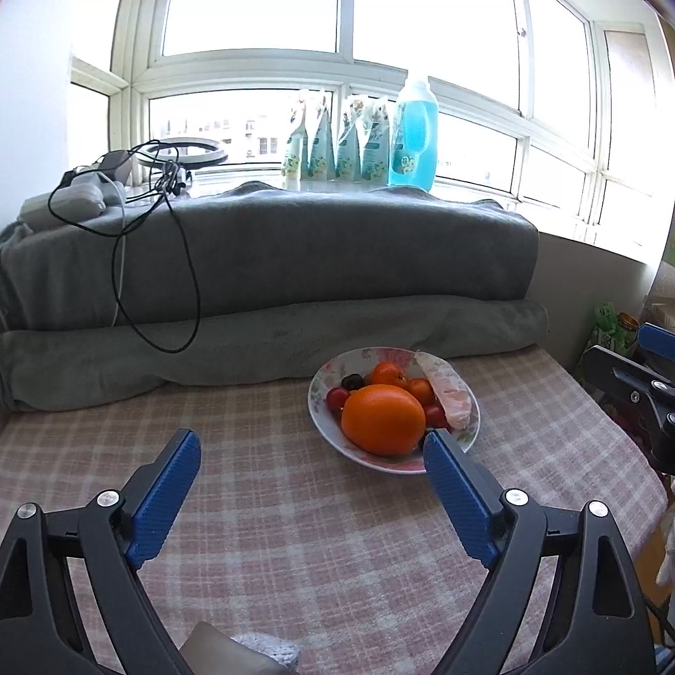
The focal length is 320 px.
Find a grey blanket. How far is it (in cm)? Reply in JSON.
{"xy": [74, 368], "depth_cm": 31.1}
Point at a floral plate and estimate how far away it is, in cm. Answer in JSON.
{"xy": [360, 362], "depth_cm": 37.1}
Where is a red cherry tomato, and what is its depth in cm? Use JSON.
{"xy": [337, 397], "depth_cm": 30.7}
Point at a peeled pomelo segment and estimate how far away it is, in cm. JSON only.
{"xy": [449, 388], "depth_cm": 30.6}
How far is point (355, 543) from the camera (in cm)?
21.7
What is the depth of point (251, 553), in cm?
20.7
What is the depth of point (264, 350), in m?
0.356
